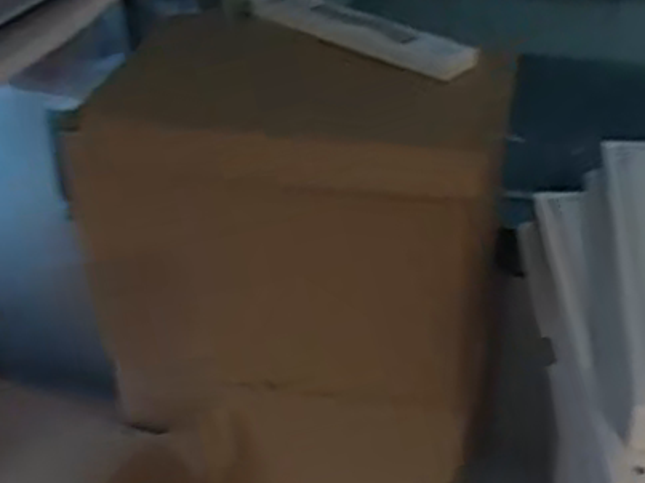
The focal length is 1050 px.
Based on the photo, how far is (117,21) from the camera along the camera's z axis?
28.33 inches

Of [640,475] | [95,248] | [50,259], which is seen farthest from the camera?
[50,259]

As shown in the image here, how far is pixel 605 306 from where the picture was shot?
0.573 meters

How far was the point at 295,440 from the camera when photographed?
2.272 feet

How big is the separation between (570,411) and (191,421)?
274 mm

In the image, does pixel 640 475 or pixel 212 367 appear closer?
pixel 640 475

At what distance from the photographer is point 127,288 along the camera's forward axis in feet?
2.190

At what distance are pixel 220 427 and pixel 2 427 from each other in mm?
153

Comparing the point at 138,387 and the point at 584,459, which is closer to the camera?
the point at 584,459

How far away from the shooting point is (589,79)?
163.9 cm

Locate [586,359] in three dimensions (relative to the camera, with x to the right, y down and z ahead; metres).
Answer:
(0.137, 0.061, 0.544)

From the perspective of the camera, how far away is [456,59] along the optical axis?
0.636 metres

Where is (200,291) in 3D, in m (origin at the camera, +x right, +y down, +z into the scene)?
(-0.077, 0.032, 0.662)

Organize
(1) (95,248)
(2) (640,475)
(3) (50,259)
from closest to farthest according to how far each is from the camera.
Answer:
1. (2) (640,475)
2. (1) (95,248)
3. (3) (50,259)

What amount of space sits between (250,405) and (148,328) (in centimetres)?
8.5

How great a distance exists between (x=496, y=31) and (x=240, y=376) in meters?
1.720

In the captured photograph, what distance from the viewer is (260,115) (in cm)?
72.5

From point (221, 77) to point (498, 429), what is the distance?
1.203 ft

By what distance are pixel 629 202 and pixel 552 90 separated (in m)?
1.006

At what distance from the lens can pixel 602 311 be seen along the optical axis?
57.1cm

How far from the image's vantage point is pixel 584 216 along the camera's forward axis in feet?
2.169

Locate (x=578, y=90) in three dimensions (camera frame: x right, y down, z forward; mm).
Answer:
(390, -230, 1608)
